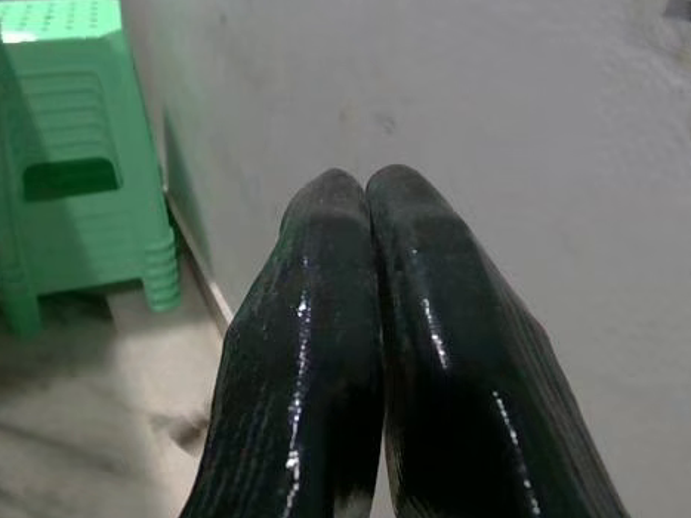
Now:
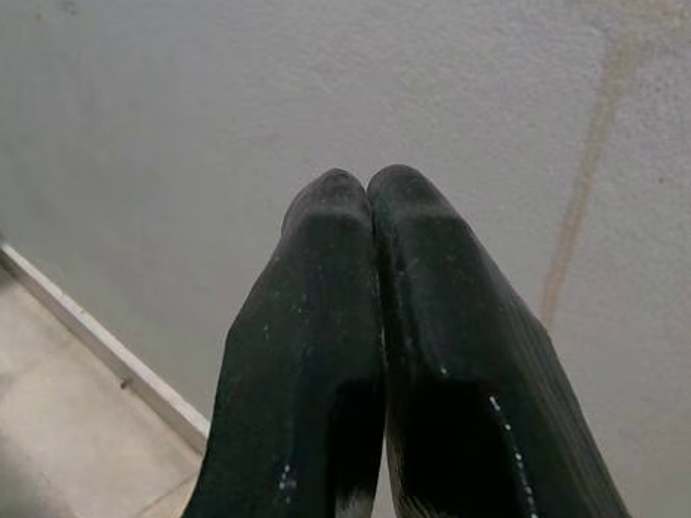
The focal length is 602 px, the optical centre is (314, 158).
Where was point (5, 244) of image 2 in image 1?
[213, 283]
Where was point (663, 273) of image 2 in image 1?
out of view
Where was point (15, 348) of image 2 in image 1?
[196, 393]
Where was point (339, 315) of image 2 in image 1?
on the gripper
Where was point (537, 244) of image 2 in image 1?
out of view
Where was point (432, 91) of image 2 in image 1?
out of view
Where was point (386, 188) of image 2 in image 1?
on the gripper
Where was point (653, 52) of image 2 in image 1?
out of view
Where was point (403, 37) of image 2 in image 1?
out of view
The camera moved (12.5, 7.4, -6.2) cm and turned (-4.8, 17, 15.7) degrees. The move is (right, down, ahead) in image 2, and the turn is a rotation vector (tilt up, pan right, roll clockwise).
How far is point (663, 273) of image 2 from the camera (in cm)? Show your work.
Match in image 1: out of view, so can't triangulate
Estimated depth ≈ 28.0 cm
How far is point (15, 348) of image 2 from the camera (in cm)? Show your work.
Match in image 1: (196, 393)
Lens distortion: small
With the camera's turn undone = (196, 393) rotated by (4.8, -17, -15.7) degrees = (72, 405)
Shift in x = 72 − 15 = 57 px
Pixels from centre = 72 − 314 = -242 px
Depth = (focal length × move right − pixels from centre × move ahead) / shift = (602 × 12.5 − (-242) × (-6.2)) / 57 = (7525 − 1500.4) / 57 = 6024.6 / 57 = 105.7 cm
